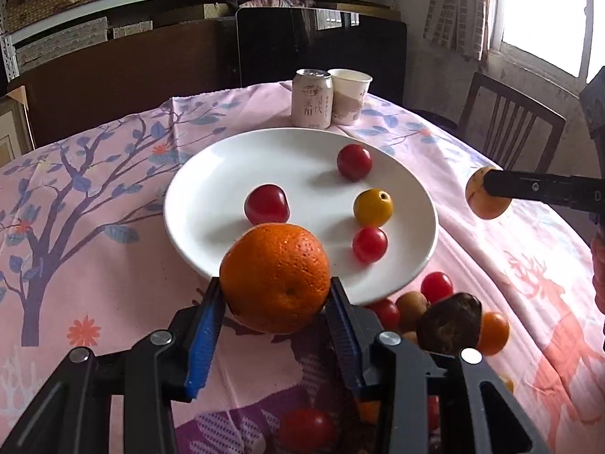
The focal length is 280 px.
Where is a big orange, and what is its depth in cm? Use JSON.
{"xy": [274, 274], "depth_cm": 9.9}
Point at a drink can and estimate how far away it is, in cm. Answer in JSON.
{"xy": [312, 92], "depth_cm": 38.8}
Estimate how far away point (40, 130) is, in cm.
76.9
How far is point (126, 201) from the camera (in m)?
0.299
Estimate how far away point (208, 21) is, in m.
0.897
